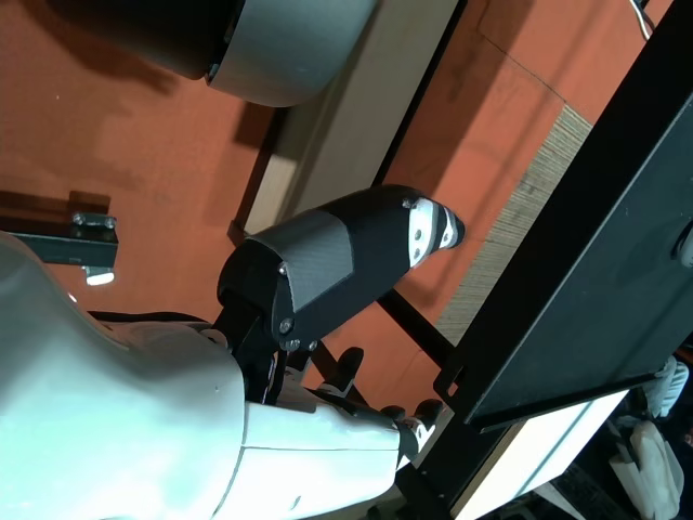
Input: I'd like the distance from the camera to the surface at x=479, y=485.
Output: 16.6 in.
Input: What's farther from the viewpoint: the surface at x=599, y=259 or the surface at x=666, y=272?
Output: The surface at x=666, y=272.
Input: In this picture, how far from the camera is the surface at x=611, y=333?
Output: 15.1 in.
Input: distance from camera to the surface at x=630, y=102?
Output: 9.8 in.
